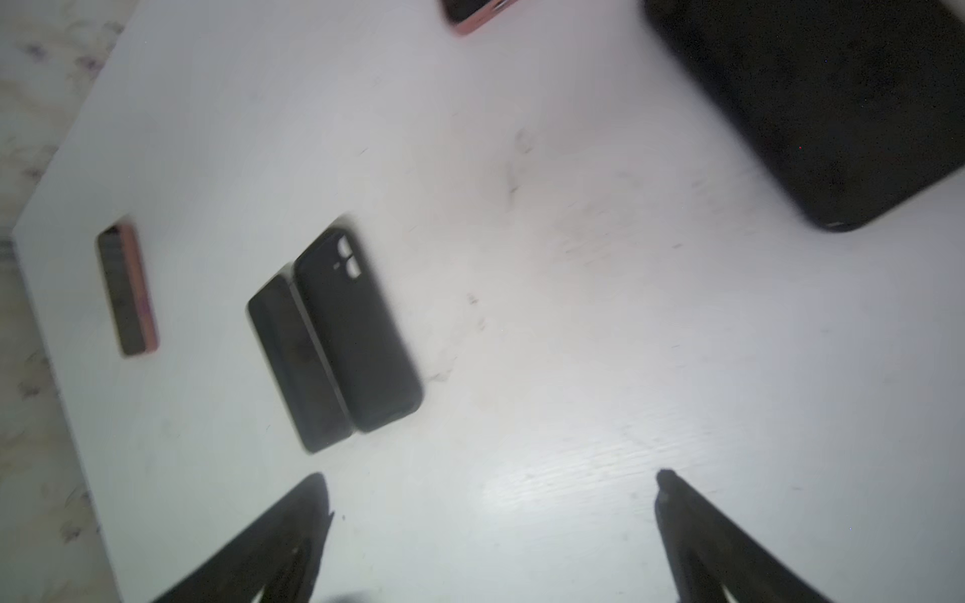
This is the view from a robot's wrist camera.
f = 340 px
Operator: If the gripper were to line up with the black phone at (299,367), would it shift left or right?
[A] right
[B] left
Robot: B
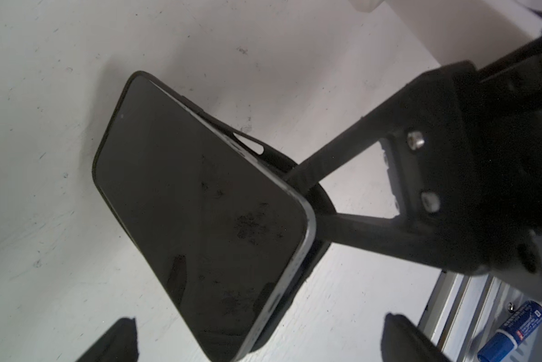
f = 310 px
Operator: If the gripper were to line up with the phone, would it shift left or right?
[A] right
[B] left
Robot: B
